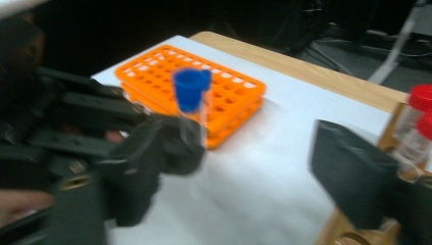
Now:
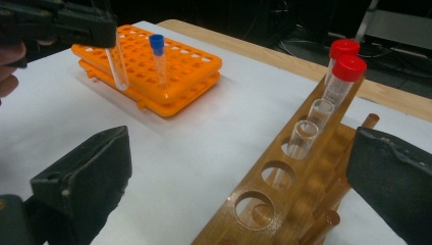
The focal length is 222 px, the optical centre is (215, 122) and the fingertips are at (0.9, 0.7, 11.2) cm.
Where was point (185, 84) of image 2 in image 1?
[231, 114]
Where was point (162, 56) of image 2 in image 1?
[209, 91]
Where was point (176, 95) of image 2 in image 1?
[222, 127]
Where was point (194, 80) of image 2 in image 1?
[239, 109]
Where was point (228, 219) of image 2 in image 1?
out of view
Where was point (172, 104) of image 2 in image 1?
[217, 135]
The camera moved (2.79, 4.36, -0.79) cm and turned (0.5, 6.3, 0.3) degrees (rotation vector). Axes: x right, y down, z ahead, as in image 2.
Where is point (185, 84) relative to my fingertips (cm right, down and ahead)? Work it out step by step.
Match in image 1: (231, 114)
Lens distortion: small
With the camera's turn undone = (231, 114) rotated by (-0.5, -6.3, -0.3) degrees = (207, 116)
Shift in y = 116 - 84 = 32 px
Pixels from centre = 116 - 122 = -6 px
Depth = (focal length * move down - pixels from centre * move ahead) / shift = (222 * 4.36 - (-6) * (-0.79)) / 32 = (967.92 - 4.74) / 32 = 963.18 / 32 = 30.1 cm
Right of the camera = (x - centre x) * depth / focal length = (185 - 215) * 30.1 / 222 = -4.1 cm
Down from the camera = (y - centre y) * depth / focal length = (84 - 122) * 30.1 / 222 = -5.2 cm
From the fingertips = (right, down, depth) - fingertips = (-4.1, -5.2, 30.1) - (0.9, 0.7, 11.2) = (-5.0, -5.9, 18.9) cm
Between the fingers? no
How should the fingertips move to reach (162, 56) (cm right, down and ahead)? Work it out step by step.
Match in image 1: (209, 91)
Lens distortion: small
With the camera's turn undone = (209, 91) rotated by (-0.5, -6.3, -0.3) degrees = (184, 93)
Shift in y = 93 - 56 = 37 px
Pixels from centre = 93 - 122 = -29 px
Depth = (focal length * move down - pixels from centre * move ahead) / shift = (222 * 4.36 - (-29) * (-0.79)) / 37 = (967.92 - 22.91) / 37 = 945.01 / 37 = 25.5 cm
Right of the camera = (x - centre x) * depth / focal length = (162 - 215) * 25.5 / 222 = -6.1 cm
Down from the camera = (y - centre y) * depth / focal length = (56 - 122) * 25.5 / 222 = -7.6 cm
From the fingertips = (right, down, depth) - fingertips = (-6.1, -7.6, 25.5) - (0.9, 0.7, 11.2) = (-7.0, -8.3, 14.3) cm
Between the fingers? no
